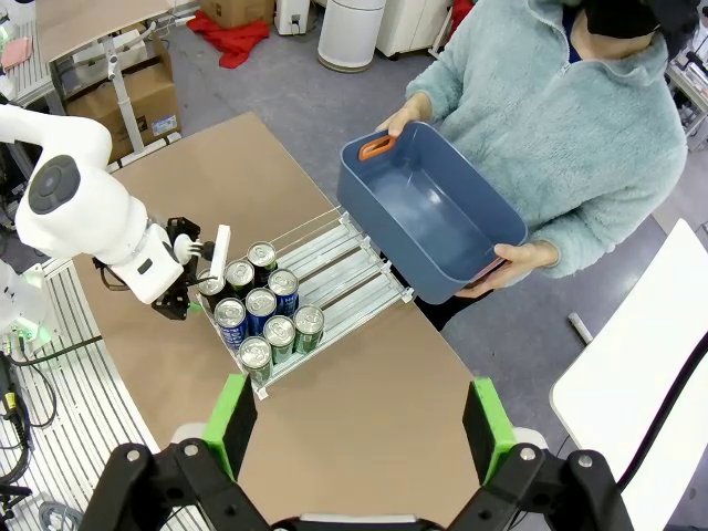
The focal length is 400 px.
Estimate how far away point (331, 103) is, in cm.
237.7
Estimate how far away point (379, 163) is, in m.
0.677
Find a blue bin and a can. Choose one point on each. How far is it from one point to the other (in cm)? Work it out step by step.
Blue bin: pixel (436, 218), depth: about 68.7 cm
Can: pixel (279, 331), depth: about 62.6 cm
Difference in the image plane: about 32.6 cm
Depth difference = 68.7 - 62.6 = 6.1 cm
Distance = sqrt(difference in the image plane^2 + depth difference^2) = sqrt(32.6^2 + 6.1^2) = 33.2 cm
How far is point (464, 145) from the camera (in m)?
0.702
